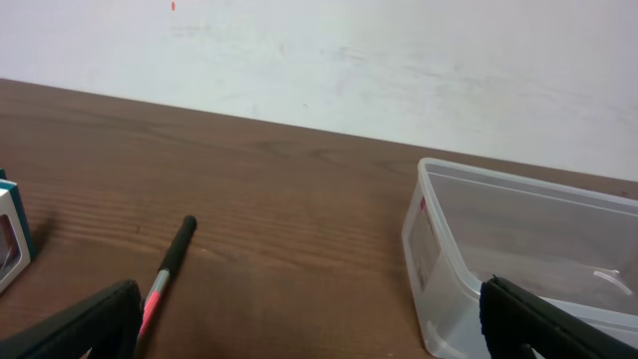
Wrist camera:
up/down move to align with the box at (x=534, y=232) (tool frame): down: 15.7 cm
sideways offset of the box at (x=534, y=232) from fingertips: right: 26.0 cm
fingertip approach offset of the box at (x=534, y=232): 25.2 cm
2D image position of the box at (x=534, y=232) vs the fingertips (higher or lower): higher
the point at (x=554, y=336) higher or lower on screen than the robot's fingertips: lower
